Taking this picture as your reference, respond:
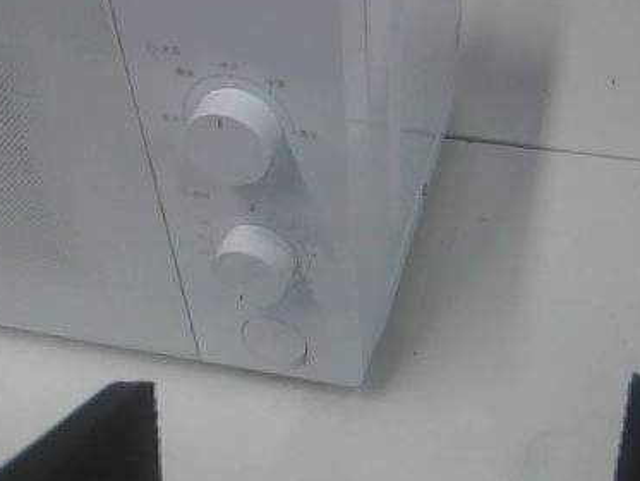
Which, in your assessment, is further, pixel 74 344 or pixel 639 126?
pixel 639 126

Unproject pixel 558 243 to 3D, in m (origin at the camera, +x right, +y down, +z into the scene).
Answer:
(0.157, 0.002, 0.554)

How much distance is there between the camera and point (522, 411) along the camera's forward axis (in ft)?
1.517

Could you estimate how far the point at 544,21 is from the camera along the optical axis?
0.751 metres

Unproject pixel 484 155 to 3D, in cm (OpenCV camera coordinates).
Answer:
(12.2, -6.3, 62.5)

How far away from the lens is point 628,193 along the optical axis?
1.920 ft

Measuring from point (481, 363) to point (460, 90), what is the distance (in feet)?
0.902

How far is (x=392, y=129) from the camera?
1.421 ft

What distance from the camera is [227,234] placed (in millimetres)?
406

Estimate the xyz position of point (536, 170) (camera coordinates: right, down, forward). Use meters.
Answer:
(0.156, -0.050, 0.608)

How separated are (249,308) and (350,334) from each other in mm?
53

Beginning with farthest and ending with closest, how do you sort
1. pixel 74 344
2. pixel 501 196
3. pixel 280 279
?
pixel 501 196, pixel 74 344, pixel 280 279

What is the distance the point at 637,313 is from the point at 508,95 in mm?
236

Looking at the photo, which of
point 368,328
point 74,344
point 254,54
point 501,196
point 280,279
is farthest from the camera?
point 501,196

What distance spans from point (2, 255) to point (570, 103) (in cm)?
42.8

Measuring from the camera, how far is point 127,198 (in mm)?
410

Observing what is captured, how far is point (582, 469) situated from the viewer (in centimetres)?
43.4

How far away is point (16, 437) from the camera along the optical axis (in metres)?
0.479

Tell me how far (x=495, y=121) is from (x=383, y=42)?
0.290 meters

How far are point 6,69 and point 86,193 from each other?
6.8cm

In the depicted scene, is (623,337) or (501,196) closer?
(623,337)

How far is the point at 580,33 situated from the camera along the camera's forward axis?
734 mm

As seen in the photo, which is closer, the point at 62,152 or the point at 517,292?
the point at 62,152
